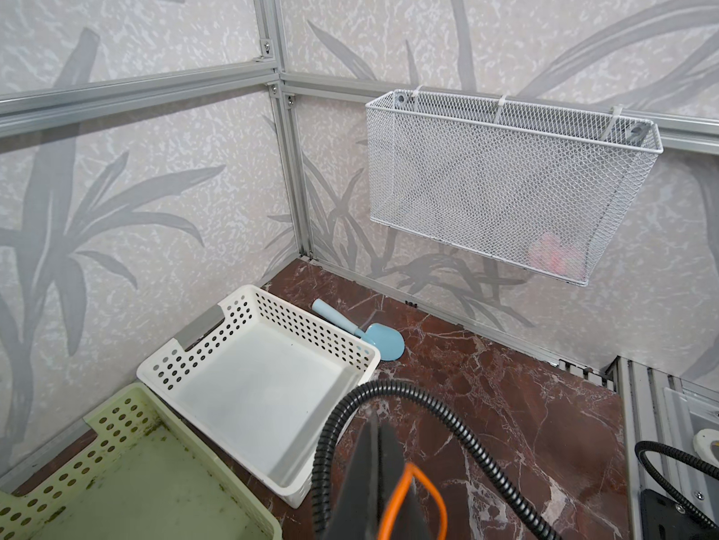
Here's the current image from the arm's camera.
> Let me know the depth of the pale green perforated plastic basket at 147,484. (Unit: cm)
39.6
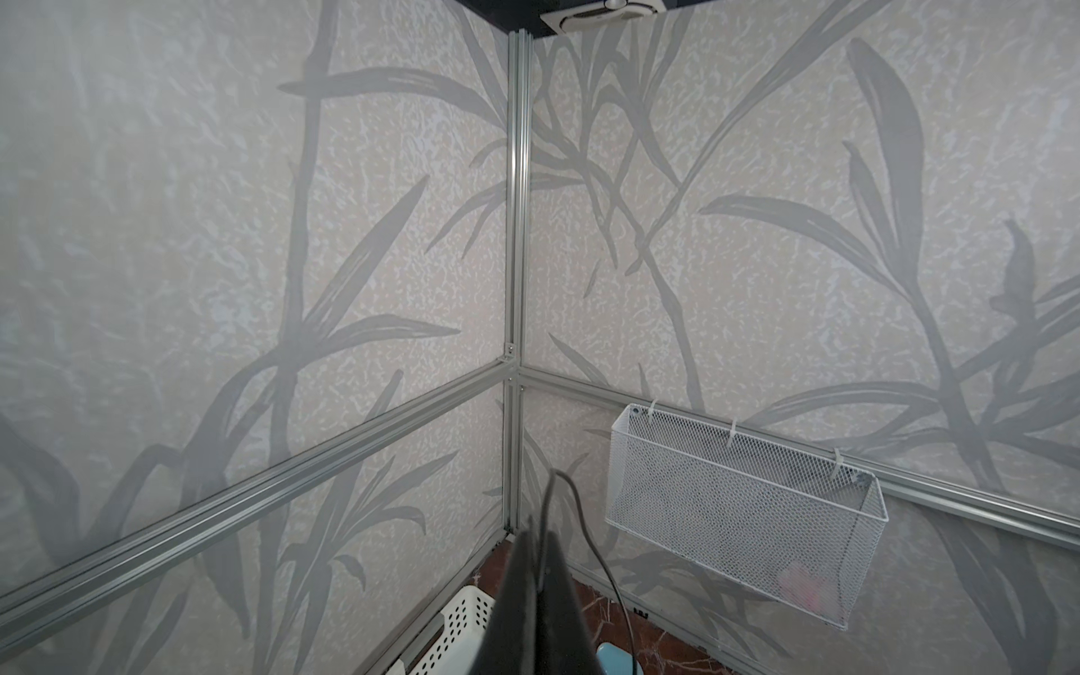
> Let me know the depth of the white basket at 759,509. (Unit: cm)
51.4
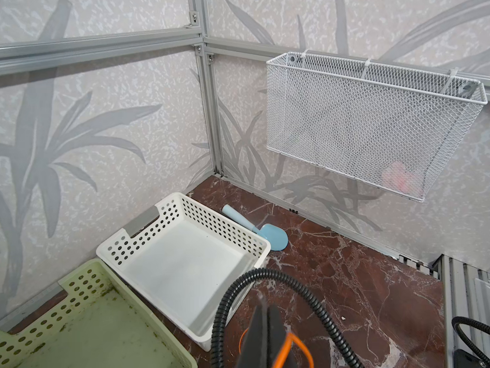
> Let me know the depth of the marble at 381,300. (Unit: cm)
46.8
